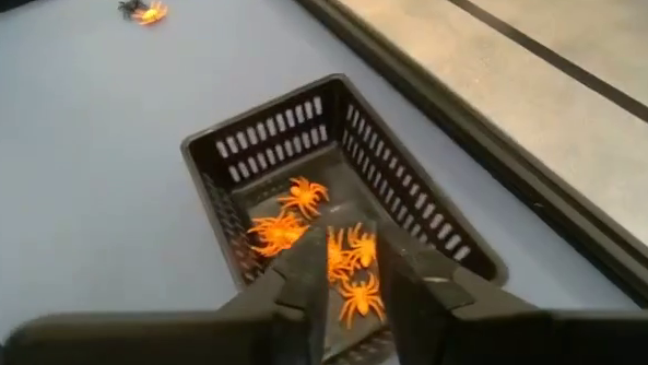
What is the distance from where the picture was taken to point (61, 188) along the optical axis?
0.842 ft

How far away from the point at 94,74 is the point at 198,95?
108 mm

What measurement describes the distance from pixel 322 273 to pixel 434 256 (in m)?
0.025

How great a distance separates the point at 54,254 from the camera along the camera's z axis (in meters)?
0.230

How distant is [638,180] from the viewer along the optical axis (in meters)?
0.723

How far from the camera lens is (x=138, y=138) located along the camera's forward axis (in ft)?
0.910

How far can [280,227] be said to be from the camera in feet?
0.745

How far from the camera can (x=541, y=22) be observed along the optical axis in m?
1.009

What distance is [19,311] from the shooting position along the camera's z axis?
212 mm

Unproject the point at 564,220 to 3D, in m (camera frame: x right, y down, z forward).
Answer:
(0.147, 0.023, 0.220)

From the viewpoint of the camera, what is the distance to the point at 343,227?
228mm

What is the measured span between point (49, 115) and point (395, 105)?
29.1cm

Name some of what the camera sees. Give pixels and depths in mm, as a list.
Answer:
- grey worktop (77, 184): 258 mm

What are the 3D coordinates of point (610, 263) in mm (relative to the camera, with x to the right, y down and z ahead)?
(165, 47, 207)

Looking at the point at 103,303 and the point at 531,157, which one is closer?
the point at 103,303

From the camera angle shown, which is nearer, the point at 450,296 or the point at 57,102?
the point at 450,296

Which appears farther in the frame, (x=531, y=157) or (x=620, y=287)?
(x=531, y=157)

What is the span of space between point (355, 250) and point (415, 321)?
145 mm
